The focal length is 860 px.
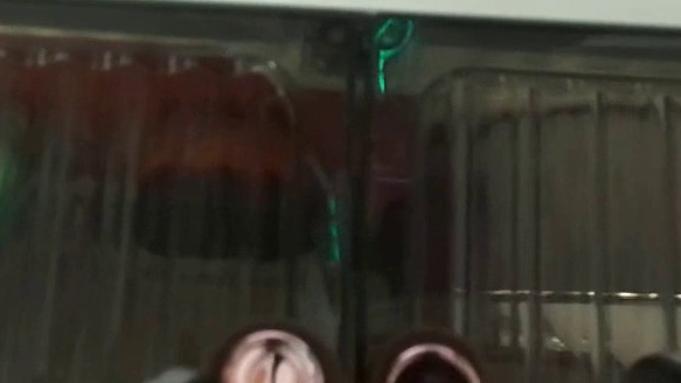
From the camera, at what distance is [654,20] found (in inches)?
6.12

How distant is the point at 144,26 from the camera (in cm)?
14.9

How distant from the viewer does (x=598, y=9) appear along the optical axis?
0.155 meters

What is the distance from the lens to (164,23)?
0.488ft

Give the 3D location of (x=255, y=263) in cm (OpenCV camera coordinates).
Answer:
(-2.9, 2.4, 28.2)

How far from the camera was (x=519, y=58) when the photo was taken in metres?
0.160

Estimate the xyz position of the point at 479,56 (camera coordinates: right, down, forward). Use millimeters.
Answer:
(24, -24, 158)

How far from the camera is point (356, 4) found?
15.0 cm

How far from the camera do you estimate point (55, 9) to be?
14.6cm

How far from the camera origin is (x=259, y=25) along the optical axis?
0.150m

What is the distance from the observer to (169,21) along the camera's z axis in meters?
0.149
